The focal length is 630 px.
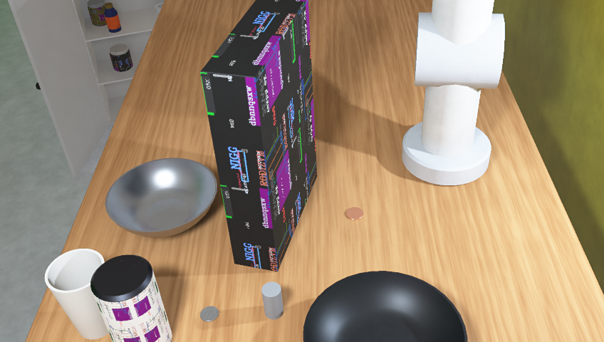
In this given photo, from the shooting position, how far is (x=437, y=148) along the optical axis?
0.935 m

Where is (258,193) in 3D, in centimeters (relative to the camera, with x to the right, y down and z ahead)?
(-5.2, 2.6, 74.7)

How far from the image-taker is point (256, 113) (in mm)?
671

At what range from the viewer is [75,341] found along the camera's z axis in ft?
2.502

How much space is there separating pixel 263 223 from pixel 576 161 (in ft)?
2.211

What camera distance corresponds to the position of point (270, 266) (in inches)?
32.52

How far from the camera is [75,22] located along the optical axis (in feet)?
8.030

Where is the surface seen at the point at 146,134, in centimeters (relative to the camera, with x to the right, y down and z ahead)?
(-26.6, -6.3, 108.6)

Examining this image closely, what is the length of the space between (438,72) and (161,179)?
1.426ft

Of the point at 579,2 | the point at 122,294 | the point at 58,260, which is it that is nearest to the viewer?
the point at 122,294

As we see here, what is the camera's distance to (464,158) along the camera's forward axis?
36.78 inches

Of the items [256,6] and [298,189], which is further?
[298,189]

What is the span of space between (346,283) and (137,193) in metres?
0.361

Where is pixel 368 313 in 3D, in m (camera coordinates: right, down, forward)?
(0.080, 0.171, 0.763)

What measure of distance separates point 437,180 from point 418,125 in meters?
0.110

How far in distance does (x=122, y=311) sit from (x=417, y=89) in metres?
0.691

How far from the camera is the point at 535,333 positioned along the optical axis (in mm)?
736

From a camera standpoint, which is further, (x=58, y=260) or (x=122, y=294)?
(x=58, y=260)

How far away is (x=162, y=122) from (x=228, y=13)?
1.406ft

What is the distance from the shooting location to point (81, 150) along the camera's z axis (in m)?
2.539

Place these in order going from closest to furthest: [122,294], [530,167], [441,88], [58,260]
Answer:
[122,294] → [58,260] → [441,88] → [530,167]

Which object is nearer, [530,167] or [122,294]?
[122,294]

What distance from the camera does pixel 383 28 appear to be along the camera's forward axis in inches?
52.61
